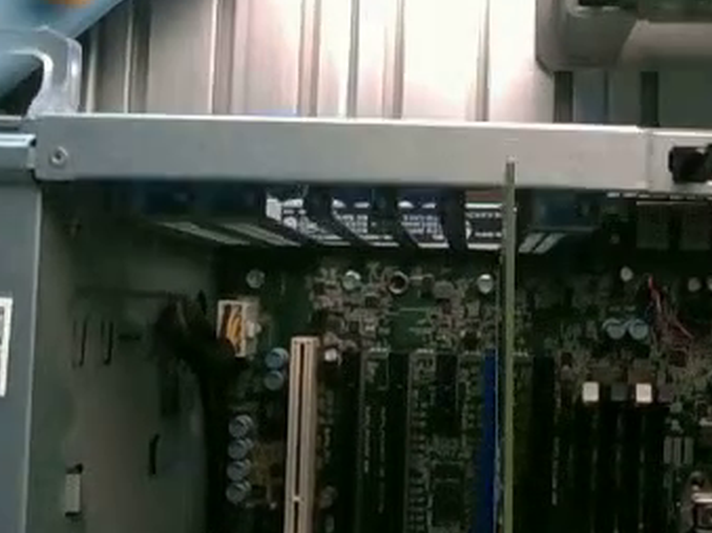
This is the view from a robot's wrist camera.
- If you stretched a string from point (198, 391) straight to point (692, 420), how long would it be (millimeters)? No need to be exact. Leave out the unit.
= 210
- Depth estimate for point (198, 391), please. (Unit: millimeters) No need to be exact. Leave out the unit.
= 355
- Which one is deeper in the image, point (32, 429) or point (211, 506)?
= point (211, 506)
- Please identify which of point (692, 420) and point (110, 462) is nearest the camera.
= point (110, 462)
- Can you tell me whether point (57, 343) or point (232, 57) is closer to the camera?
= point (57, 343)
